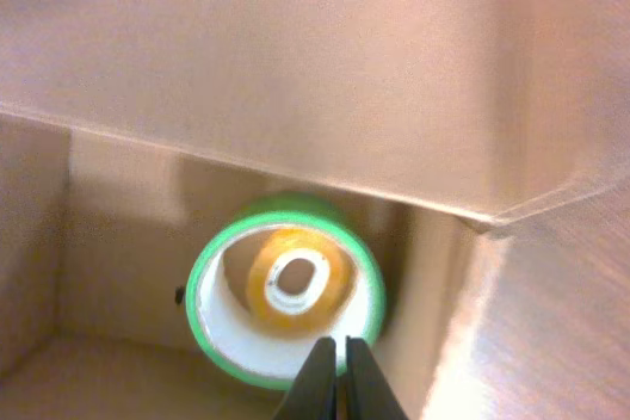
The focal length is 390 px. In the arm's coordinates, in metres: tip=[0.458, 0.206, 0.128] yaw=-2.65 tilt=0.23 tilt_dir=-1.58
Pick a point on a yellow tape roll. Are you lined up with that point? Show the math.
Yellow tape roll: pixel (291, 312)
Where the gripper would land: (318, 222)
Error right in the image ~ -0.016 m
Error up in the image ~ -0.053 m
Image right, in the arm's axes = (cos(yaw), sin(yaw)) = (cos(-2.65), sin(-2.65)) = (-0.882, -0.472)
Image up, in the arm's axes = (-sin(yaw), cos(yaw)) = (0.472, -0.882)
Move = error right * image right + error up * image up = -0.016 * (-0.882, -0.472) + (-0.053) * (0.472, -0.882) = (-0.011, 0.054) m
Target = tip + move = (0.458, 0.206) + (-0.011, 0.054) = (0.447, 0.260) m
Distance to move = sqrt((-0.011)**2 + 0.054**2) = 0.055 m
Lined up (within 0.02 m)? 0.055 >= 0.02, so no
